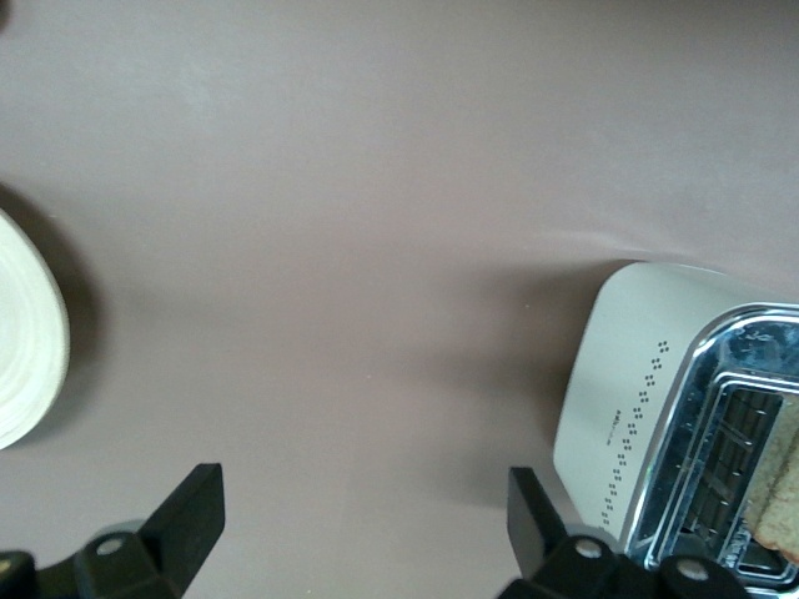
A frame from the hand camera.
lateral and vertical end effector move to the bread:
right by 27 cm, down by 10 cm
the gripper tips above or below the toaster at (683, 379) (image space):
below
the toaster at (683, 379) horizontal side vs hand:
right
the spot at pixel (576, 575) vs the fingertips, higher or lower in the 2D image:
lower
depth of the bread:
33 cm
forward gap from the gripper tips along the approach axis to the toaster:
15 cm
